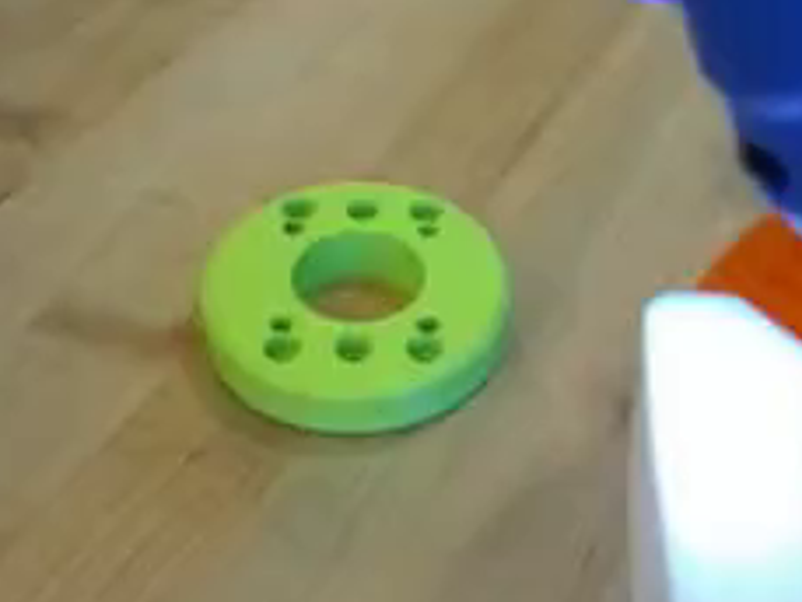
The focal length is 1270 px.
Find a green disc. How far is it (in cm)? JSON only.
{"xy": [355, 278], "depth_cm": 38.9}
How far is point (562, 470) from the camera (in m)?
0.348
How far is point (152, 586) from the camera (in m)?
0.307
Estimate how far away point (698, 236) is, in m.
0.430
